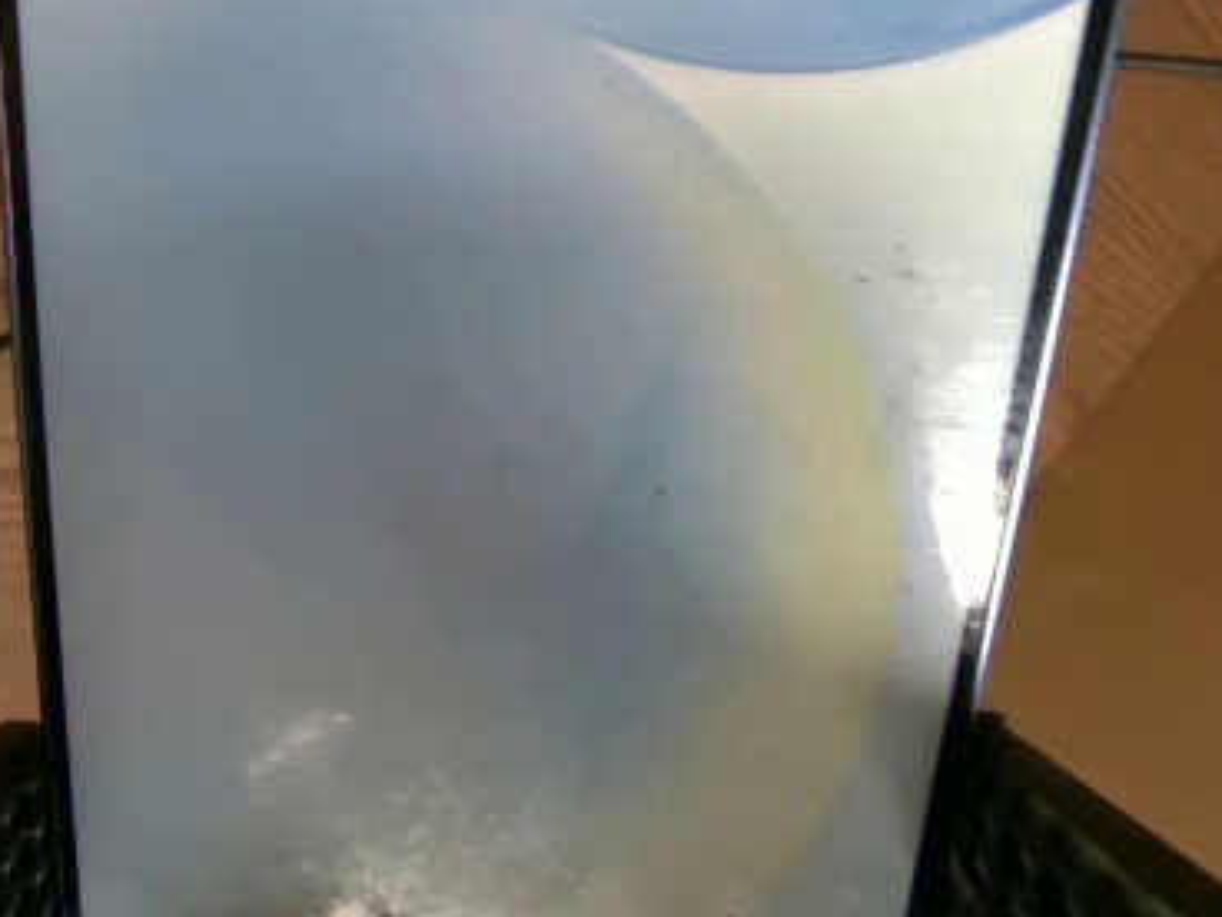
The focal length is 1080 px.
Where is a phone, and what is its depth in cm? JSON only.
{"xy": [546, 114], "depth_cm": 7.6}
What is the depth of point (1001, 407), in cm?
8.4
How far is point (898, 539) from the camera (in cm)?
8.7
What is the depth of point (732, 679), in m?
0.090
